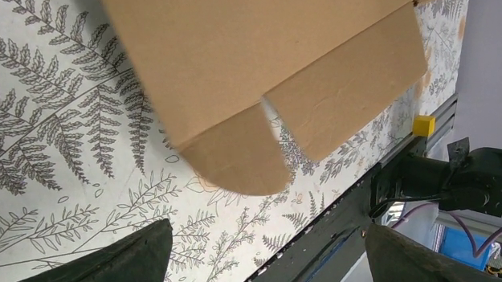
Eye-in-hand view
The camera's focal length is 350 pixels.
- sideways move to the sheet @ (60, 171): 9.6 cm to the left
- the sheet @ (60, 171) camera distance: 15.8 cm
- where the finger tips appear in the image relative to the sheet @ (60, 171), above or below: below
